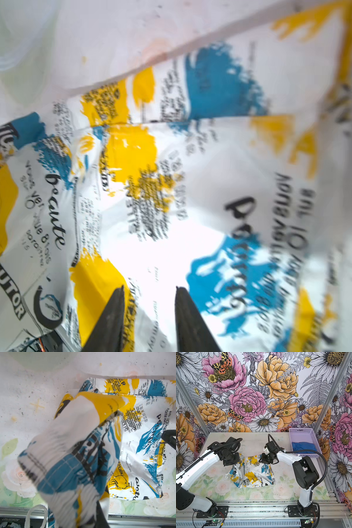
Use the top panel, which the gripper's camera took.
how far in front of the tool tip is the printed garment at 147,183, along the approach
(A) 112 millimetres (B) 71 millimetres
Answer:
(B)
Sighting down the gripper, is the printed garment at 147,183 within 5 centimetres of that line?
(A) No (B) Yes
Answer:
(B)
